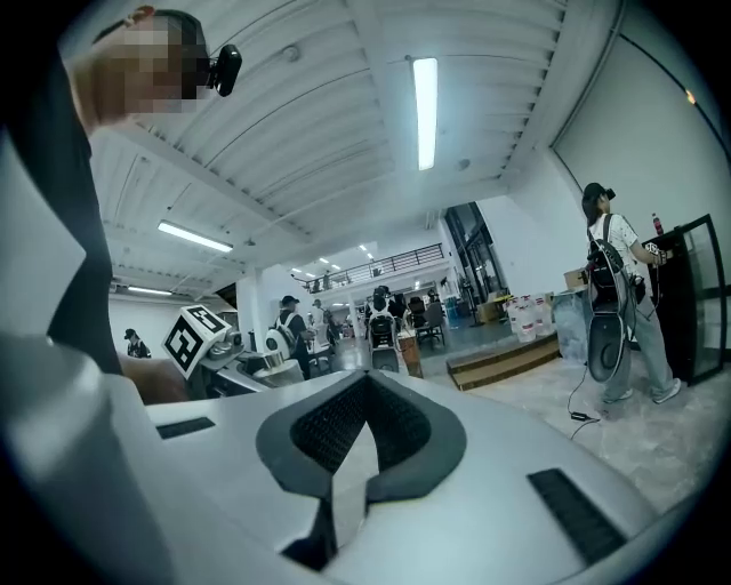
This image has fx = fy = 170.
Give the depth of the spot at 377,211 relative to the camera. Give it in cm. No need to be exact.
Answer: 290
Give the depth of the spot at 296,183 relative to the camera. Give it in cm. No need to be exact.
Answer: 194
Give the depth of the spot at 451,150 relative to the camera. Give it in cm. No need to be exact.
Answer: 179
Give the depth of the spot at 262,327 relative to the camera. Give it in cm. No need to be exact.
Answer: 334
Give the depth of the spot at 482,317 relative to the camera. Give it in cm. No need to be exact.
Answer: 389
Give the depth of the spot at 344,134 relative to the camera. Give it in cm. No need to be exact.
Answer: 143
